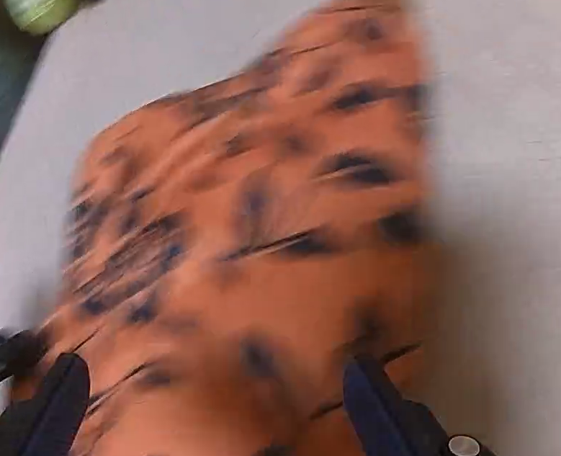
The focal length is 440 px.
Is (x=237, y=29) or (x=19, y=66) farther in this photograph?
(x=19, y=66)

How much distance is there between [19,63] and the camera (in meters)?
0.997

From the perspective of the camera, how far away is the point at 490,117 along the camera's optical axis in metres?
0.201

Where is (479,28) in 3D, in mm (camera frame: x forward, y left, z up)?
(221, -119, 113)

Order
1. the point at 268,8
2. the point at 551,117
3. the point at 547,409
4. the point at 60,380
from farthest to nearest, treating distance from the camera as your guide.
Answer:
the point at 268,8
the point at 551,117
the point at 547,409
the point at 60,380

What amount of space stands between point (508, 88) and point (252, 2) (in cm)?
25.0

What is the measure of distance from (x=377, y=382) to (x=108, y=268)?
17.3cm

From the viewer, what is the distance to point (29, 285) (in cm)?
40.8

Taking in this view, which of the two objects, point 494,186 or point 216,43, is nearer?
point 494,186

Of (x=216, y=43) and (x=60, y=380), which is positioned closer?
(x=60, y=380)

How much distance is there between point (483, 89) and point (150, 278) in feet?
0.638

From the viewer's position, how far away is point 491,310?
169 mm

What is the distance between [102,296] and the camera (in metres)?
0.220

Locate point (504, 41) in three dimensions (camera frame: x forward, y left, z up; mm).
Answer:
(209, -128, 101)

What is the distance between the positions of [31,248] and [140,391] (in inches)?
13.47

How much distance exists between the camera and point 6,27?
3.119 feet

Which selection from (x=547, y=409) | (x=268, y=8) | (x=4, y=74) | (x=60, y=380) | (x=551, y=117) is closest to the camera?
(x=60, y=380)

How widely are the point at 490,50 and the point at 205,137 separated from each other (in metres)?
0.165

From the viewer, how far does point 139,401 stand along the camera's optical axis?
173 mm

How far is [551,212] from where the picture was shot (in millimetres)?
167

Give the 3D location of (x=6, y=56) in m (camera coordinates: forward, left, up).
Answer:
(0.967, 0.723, 0.473)

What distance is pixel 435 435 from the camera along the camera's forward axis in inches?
3.15
